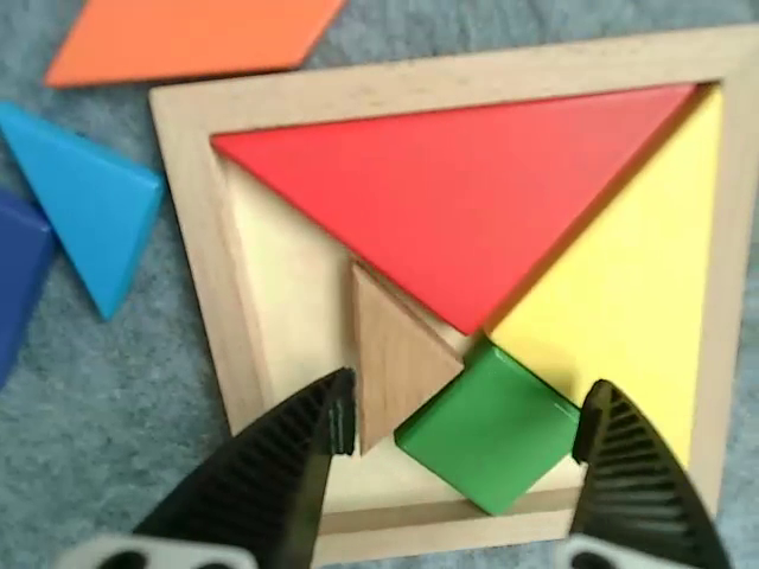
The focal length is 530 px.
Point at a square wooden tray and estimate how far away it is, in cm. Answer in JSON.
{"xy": [388, 509], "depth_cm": 14.4}
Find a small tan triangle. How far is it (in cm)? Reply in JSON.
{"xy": [407, 364], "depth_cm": 12.4}
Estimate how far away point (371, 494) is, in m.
0.144
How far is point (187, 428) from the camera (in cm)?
13.8
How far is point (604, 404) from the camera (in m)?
0.105
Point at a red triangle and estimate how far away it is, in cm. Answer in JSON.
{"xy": [459, 202], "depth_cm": 11.1}
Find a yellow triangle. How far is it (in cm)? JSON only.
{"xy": [612, 313], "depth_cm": 12.0}
